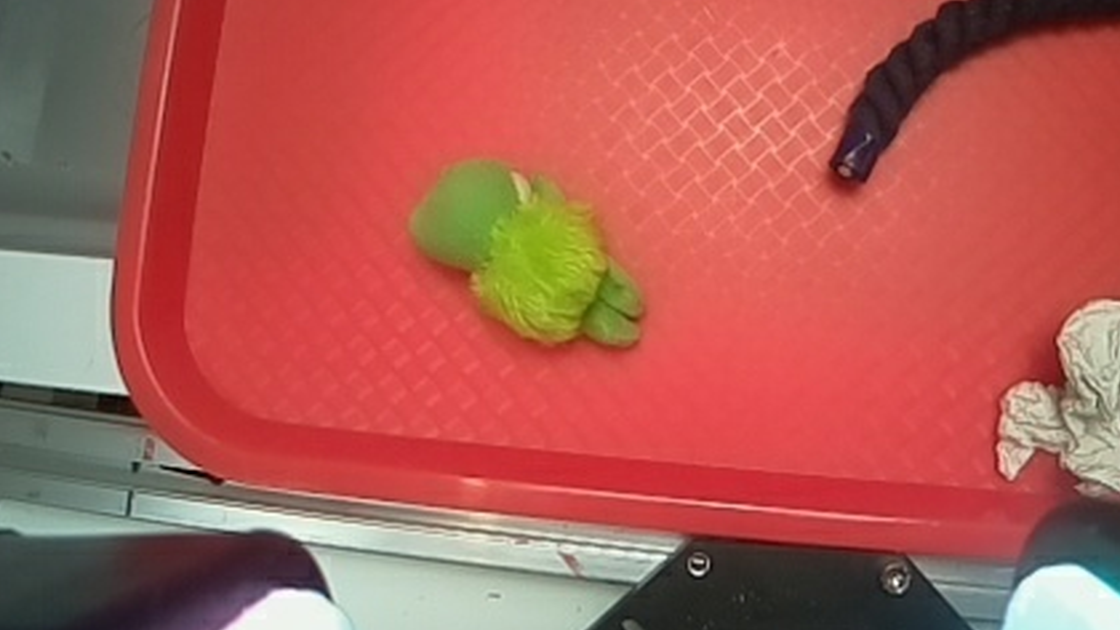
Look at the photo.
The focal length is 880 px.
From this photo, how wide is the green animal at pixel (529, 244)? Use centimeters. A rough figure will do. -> About 4cm.
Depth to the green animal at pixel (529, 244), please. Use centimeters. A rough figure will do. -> About 26cm.
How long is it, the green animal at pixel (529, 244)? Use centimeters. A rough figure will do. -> About 8cm.
